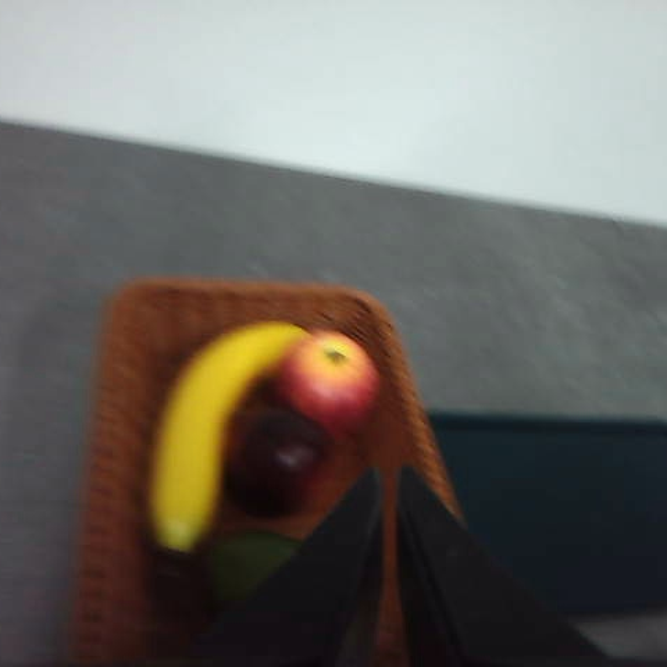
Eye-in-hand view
The approach-axis offset between the TCP and the wicker basket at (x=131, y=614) is 5.2 in.
In this image, the banana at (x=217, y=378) sits on the gripper's left.
Taken left-right from the claw, the wicker basket is located 4.9 in left.
The axial distance from the jaws to the banana is 10.3 in.
Viewed through the wrist-mounted camera, the wicker basket is displaced vertically from the gripper's boresight by 6.3 in down.
